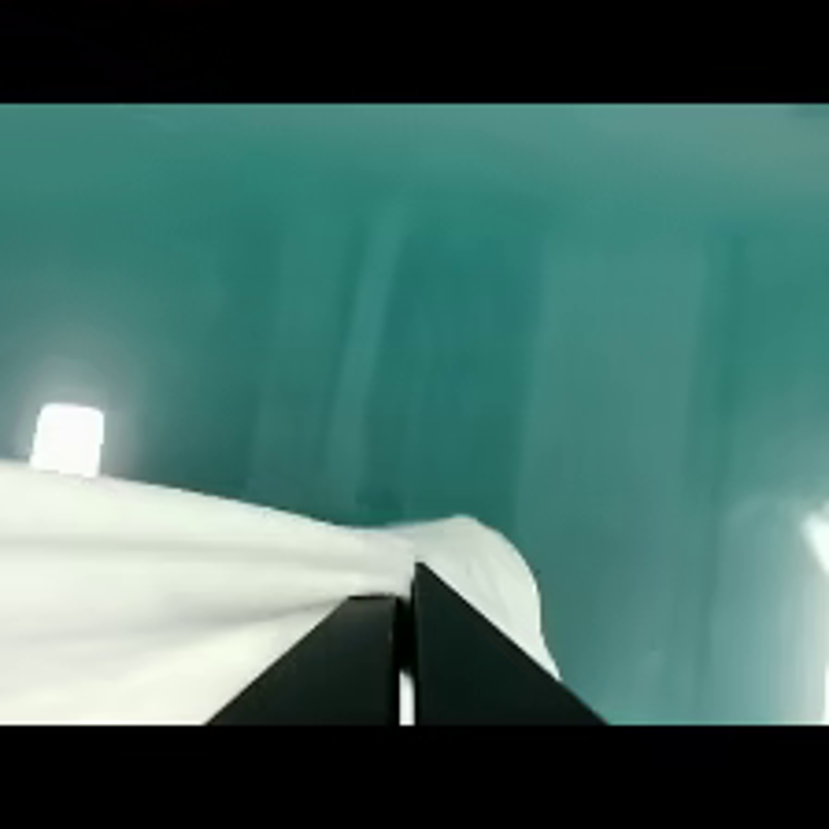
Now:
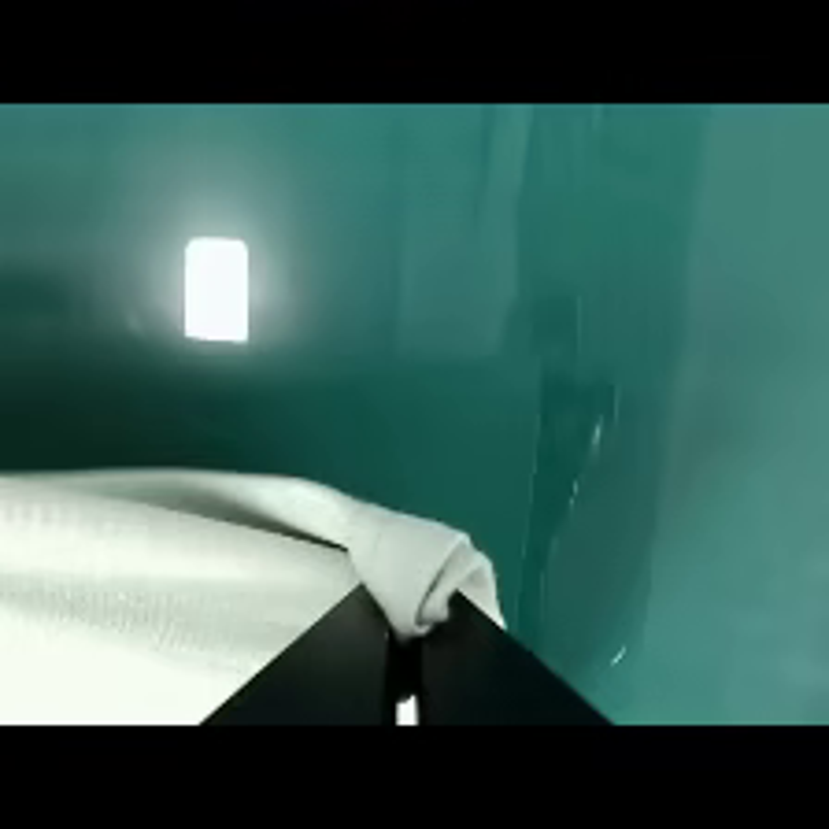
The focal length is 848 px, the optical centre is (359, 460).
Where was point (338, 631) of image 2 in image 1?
on the gripper
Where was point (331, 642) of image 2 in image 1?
on the gripper
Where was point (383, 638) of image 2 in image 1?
on the gripper
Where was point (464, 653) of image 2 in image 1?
on the gripper
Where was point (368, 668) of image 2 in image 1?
on the gripper
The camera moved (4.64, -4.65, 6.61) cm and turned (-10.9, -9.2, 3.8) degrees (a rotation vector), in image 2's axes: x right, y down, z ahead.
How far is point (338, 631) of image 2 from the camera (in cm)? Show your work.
In image 1: it moves with the camera, so can't triangulate
Depth ≈ 13.1 cm
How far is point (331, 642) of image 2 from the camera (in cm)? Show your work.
In image 1: it moves with the camera, so can't triangulate
Depth ≈ 12.7 cm
